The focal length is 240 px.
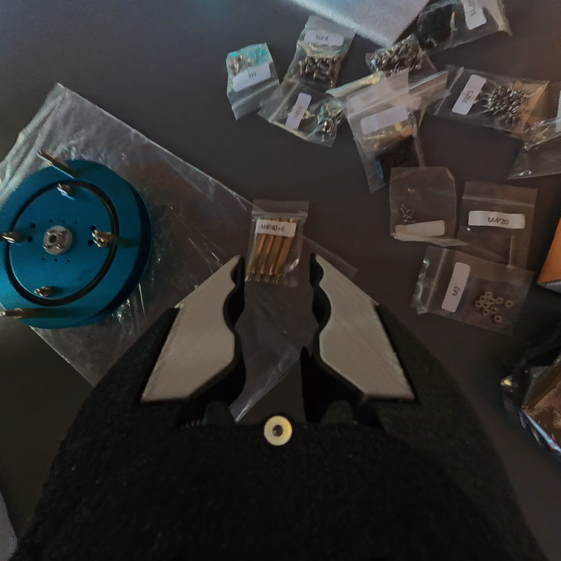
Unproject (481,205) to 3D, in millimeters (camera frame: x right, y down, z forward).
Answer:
(130, -48, 152)

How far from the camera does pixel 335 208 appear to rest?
167 millimetres

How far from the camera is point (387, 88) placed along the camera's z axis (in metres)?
0.162

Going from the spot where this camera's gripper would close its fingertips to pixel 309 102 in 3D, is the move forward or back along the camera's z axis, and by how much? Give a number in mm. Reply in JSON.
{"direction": "forward", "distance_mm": 27}

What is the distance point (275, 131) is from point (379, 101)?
0.242 feet

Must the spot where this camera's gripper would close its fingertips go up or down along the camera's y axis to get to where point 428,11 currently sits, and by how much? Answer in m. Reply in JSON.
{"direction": "up", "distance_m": 0.183}

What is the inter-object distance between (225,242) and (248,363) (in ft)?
0.287

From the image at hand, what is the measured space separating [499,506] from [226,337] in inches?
2.86

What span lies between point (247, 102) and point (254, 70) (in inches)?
0.80

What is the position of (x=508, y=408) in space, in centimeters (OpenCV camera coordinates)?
(12.3, 6.9, 12.7)

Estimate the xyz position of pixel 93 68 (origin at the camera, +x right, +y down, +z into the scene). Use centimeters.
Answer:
(-16.8, -19.2, 21.2)

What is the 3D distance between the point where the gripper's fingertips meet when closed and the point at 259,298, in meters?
0.034

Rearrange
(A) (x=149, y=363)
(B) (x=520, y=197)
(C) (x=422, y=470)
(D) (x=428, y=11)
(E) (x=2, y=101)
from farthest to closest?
(E) (x=2, y=101)
(D) (x=428, y=11)
(B) (x=520, y=197)
(A) (x=149, y=363)
(C) (x=422, y=470)

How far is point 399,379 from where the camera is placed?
66 millimetres

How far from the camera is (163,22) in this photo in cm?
20.8

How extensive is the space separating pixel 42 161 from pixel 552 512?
43.0cm

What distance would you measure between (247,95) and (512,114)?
7.19 inches

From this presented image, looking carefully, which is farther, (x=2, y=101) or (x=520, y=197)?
(x=2, y=101)

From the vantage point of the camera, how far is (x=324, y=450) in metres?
0.048

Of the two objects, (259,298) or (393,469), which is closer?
(393,469)

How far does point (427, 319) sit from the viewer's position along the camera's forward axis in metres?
0.149

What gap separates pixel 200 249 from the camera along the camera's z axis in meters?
0.176

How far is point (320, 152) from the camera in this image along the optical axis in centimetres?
17.3

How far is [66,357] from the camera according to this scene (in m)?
0.178

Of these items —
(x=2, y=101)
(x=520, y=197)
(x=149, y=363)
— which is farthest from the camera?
(x=2, y=101)

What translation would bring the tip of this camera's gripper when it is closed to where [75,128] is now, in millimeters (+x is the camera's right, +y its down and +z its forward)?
(-179, -118, 54)

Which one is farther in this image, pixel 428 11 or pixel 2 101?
pixel 2 101
